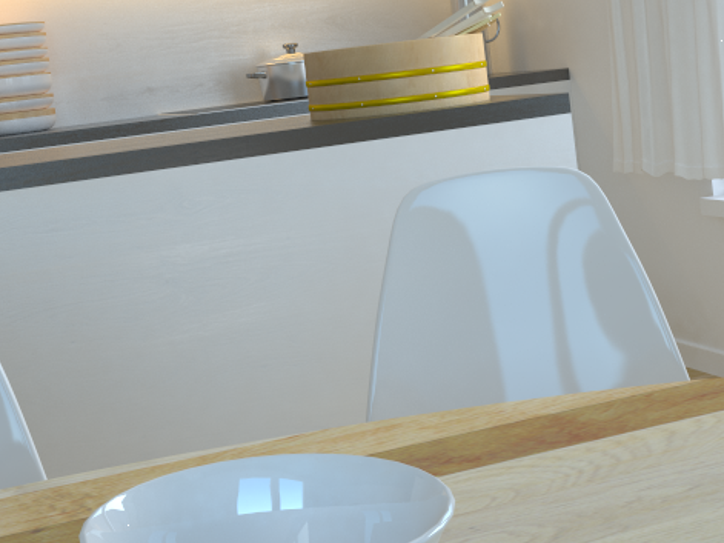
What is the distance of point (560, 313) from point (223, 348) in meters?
0.86

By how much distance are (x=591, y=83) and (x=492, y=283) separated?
2.93 m

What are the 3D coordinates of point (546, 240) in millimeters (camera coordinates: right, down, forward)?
(236, -40, 1757)

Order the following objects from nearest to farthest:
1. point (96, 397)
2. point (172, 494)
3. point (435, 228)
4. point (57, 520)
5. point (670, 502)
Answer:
1. point (172, 494)
2. point (670, 502)
3. point (57, 520)
4. point (435, 228)
5. point (96, 397)

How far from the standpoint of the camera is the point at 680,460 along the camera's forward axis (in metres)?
1.08

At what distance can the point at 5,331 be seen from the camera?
7.59 feet

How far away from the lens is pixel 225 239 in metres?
2.43

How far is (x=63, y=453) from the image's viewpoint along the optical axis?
2.37 meters

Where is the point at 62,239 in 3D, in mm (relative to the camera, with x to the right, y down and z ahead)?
(-512, -55, 2329)

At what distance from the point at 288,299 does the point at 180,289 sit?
20 centimetres

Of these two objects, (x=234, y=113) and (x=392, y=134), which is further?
(x=234, y=113)

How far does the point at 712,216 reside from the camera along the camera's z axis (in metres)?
4.05

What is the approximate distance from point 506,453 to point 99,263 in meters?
1.34

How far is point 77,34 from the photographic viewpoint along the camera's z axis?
4.64 metres

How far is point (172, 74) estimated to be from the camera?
4.77m

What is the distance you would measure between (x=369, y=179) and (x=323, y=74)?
30 centimetres

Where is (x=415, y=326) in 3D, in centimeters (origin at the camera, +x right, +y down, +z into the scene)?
(7, 7, 173)

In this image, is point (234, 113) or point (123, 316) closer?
point (123, 316)

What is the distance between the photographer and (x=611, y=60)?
4269mm

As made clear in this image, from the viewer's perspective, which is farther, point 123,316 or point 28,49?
point 28,49

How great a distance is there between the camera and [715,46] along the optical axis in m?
3.68

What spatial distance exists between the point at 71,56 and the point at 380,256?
244 cm

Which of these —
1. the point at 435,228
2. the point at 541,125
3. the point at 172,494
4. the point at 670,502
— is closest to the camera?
the point at 172,494
